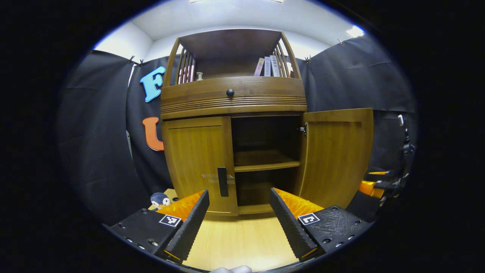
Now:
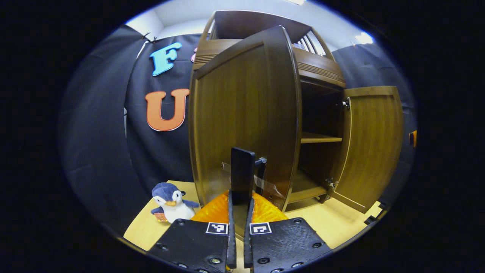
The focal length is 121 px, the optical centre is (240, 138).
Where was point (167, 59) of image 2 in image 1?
[155, 85]
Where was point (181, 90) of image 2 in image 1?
hidden
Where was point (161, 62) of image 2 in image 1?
[150, 88]
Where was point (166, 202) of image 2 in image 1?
[159, 205]
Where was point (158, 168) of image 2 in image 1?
[159, 179]
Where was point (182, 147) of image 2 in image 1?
hidden
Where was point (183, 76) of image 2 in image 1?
hidden
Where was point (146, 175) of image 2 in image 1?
[151, 184]
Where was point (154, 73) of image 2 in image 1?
[146, 99]
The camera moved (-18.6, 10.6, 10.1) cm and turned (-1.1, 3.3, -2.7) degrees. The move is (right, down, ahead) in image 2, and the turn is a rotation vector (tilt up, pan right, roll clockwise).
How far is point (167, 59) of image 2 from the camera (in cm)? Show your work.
Same point in image 1: (155, 85)
Lens distortion: too large to triangulate
Depth by eye ≈ 56.0 cm
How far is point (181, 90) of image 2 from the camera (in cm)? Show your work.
Same point in image 1: hidden, so can't triangulate
Depth by eye ≈ 63.3 cm
